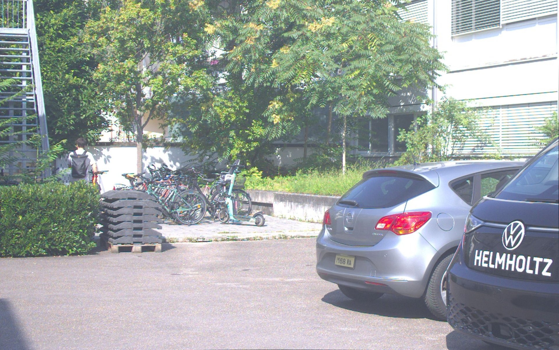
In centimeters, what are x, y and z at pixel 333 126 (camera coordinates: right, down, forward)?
(149, -120, 2677)

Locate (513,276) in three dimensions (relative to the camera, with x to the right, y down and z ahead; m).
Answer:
(1.65, 0.73, 6.99)

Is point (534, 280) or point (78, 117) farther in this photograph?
point (78, 117)

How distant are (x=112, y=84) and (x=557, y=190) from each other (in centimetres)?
1759

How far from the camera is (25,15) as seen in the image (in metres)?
27.8

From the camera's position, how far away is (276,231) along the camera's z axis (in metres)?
19.0

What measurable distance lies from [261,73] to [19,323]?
16.1 metres

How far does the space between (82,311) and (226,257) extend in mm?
5887

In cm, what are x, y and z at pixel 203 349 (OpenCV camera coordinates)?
(-59, 140, 788)

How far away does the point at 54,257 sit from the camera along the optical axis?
49.9 feet

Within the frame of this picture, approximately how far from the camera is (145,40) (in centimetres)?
2466

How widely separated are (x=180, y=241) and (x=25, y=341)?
965 centimetres

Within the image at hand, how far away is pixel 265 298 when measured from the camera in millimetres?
10990

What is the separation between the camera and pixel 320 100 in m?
26.6

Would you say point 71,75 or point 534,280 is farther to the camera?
point 71,75

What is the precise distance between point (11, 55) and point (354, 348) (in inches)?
841

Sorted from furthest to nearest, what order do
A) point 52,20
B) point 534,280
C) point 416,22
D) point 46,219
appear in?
point 52,20 > point 416,22 > point 46,219 > point 534,280

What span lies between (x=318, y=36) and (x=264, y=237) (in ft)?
22.9

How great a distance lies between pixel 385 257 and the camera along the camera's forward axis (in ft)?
29.7

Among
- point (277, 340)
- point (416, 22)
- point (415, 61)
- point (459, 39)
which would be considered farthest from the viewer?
point (459, 39)

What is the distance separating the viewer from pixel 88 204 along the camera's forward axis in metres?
15.3

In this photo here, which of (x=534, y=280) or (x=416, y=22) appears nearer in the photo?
(x=534, y=280)

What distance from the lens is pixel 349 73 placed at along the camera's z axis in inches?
1032
